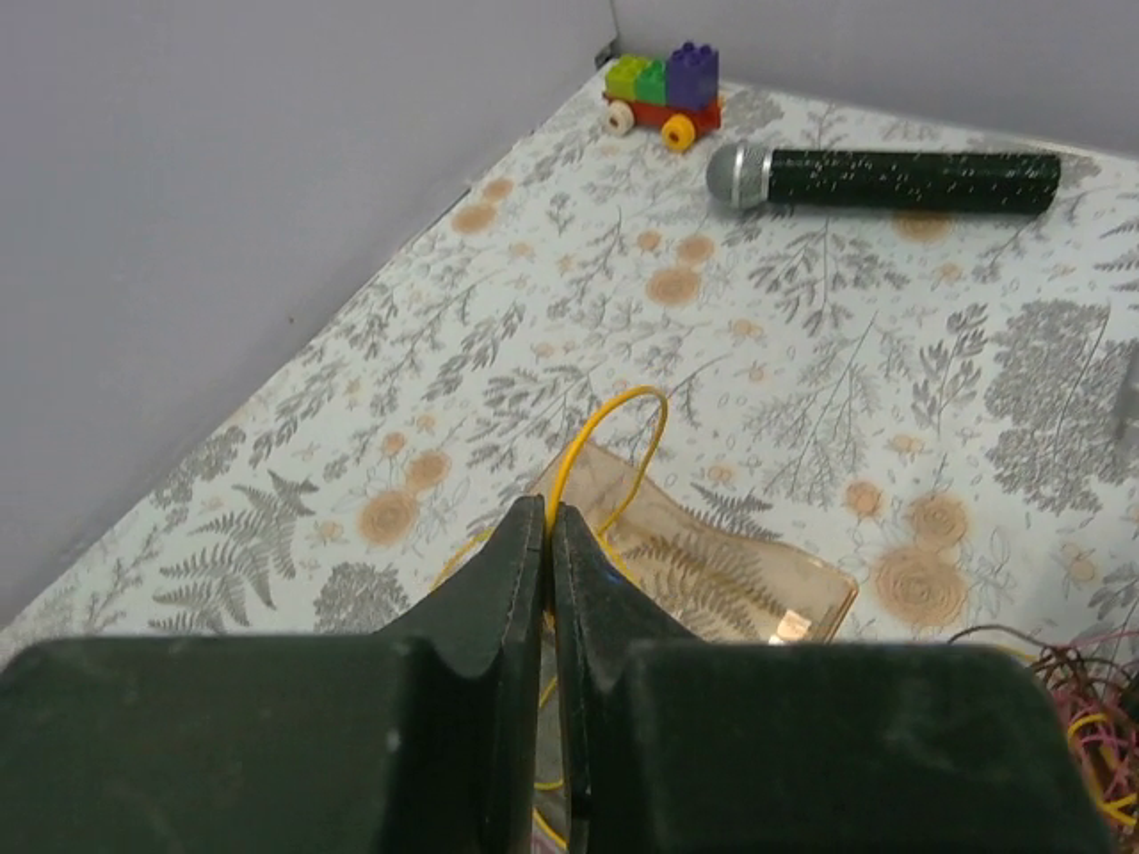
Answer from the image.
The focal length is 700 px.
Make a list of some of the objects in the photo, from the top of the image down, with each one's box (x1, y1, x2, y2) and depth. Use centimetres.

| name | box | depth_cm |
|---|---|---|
| colorful toy block train | [605, 43, 723, 153] | 57.8 |
| black microphone | [707, 142, 1061, 215] | 50.6 |

